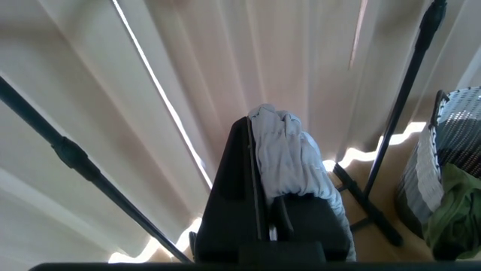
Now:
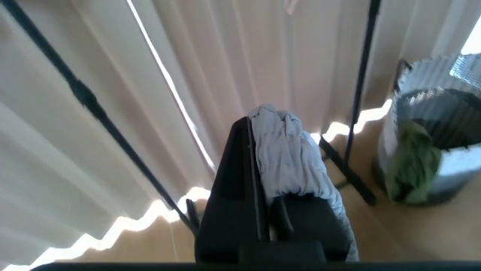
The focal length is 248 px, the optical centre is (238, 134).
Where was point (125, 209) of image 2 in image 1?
[121, 245]
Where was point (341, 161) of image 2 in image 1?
[360, 193]
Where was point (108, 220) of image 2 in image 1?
[103, 256]
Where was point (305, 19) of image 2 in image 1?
[332, 45]
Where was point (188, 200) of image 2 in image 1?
[191, 233]
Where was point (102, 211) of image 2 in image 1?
[97, 248]
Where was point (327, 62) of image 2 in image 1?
[350, 89]
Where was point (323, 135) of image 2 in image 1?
[339, 162]
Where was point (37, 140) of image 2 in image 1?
[17, 185]
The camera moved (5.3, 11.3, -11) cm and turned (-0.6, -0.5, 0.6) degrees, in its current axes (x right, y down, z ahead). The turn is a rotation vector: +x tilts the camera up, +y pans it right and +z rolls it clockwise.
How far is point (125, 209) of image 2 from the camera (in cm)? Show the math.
Same point in image 1: (121, 245)
Lens distortion: small
Corrected for the turn = (121, 245) rotated by (0.6, 0.5, -0.6) degrees = (125, 243)
Parallax in y = 243 − 209 = 34 px
Pixels from centre = 243 − 134 = 109 px
Depth = (focal length × move down − pixels from centre × move ahead) ÷ parallax = (248 × 11.3 − 109 × (-11)) ÷ 34 = (2802.4 − (-1199)) ÷ 34 = 4001.4 ÷ 34 = 117.7 cm
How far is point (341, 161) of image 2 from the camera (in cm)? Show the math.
Same point in image 1: (360, 193)
Lens distortion: small
Corrected for the turn = (360, 193) rotated by (0.6, 0.5, -0.6) degrees = (363, 189)
Parallax in y = 189 − 161 = 28 px
Pixels from centre = 189 − 134 = 55 px
Depth = (focal length × move down − pixels from centre × move ahead) ÷ parallax = (248 × 11.3 − 55 × (-11)) ÷ 28 = (2802.4 − (-605)) ÷ 28 = 3407.4 ÷ 28 = 121.7 cm
